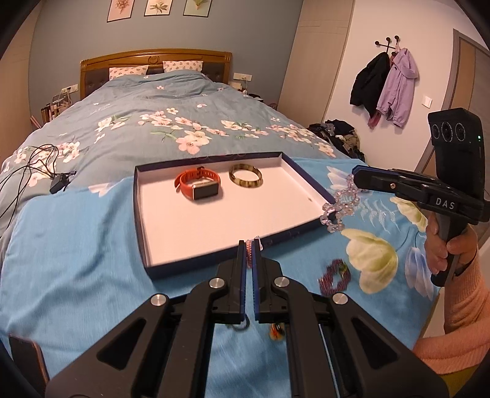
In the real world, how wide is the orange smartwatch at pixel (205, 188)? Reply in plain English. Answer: The width across the orange smartwatch at pixel (205, 188) works out to 6.8 centimeters.
